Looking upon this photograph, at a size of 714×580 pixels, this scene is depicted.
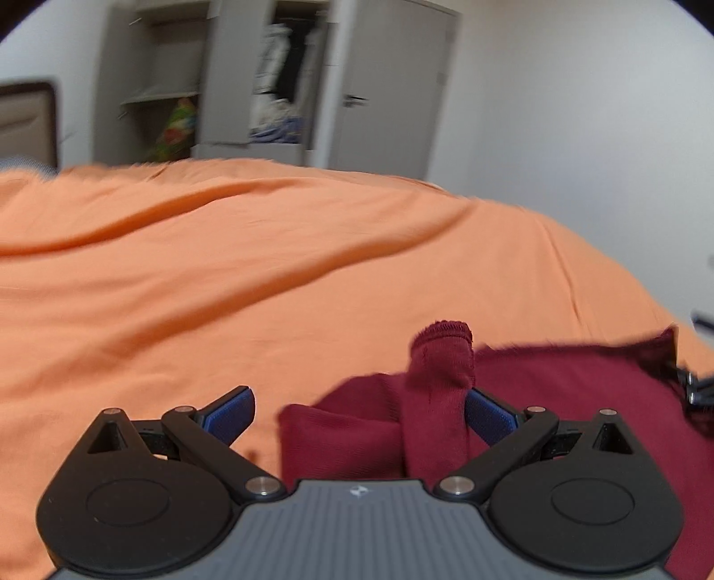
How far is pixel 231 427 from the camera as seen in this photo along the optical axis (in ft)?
0.356

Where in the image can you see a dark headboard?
(31,121)

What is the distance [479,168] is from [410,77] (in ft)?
3.145

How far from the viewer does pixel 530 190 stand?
194.6 cm

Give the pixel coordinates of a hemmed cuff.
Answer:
[442, 339]

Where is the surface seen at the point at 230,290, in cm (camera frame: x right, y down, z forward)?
(-9.8, -1.5, 24.4)

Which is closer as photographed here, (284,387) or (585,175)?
(284,387)

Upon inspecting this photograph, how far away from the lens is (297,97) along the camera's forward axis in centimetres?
216.6

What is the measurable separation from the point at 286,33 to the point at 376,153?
1300mm

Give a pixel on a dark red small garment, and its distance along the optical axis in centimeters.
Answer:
(558, 402), 17.8 centimeters

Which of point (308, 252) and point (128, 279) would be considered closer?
point (128, 279)

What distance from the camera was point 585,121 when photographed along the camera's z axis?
136.5 centimetres

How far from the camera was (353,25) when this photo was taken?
1.843 m

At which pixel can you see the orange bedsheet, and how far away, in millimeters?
(268,268), 280 millimeters

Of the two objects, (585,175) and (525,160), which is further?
(525,160)

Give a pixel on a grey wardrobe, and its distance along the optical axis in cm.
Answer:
(277, 80), 207.7 cm

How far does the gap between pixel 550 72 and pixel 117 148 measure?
10.674ft

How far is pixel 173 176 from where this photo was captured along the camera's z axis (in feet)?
3.429

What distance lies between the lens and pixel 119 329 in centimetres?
17.7

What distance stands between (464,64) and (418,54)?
0.414 metres

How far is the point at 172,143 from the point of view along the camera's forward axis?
2148mm

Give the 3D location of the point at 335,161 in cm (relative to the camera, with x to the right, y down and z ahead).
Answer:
(-17.6, -119.5, 248.3)
